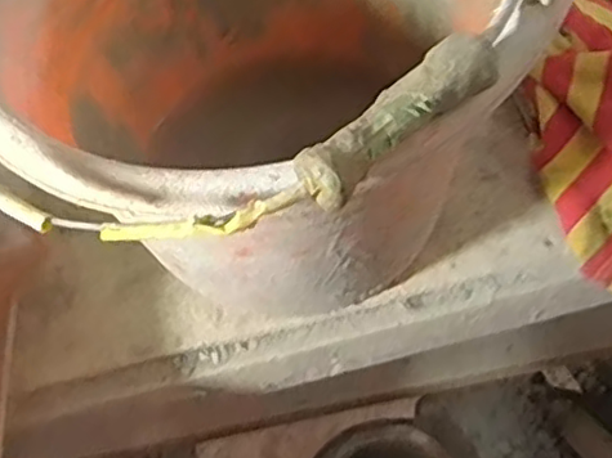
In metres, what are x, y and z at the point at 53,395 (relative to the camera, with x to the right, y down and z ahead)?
(-0.141, 0.092, 0.445)

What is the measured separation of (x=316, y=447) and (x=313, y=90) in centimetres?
121.1

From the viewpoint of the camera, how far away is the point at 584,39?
46.9 cm

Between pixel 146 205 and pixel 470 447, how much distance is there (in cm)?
141.9

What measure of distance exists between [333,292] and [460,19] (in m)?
0.170

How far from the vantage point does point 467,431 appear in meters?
1.587

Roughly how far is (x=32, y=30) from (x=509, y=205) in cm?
29.0

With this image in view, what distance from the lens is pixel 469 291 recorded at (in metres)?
0.456

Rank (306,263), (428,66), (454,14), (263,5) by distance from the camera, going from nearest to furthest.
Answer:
(428,66)
(306,263)
(454,14)
(263,5)

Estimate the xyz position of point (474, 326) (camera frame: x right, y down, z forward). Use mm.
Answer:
(102, 58, 471)

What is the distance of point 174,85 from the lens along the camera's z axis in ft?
1.689

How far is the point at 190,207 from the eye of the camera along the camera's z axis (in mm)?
268

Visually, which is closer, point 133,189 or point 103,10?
point 133,189

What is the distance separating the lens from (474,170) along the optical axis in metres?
0.502

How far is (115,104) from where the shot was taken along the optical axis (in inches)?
18.40

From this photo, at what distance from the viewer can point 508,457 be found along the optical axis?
60.45 inches

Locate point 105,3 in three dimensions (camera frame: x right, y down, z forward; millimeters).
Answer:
(-116, -131, 442)

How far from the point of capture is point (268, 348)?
1.490 ft

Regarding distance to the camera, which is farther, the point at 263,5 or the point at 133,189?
the point at 263,5

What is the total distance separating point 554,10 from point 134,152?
0.279 meters

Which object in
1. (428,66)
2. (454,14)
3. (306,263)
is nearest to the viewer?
(428,66)

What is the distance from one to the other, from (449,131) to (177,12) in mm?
277
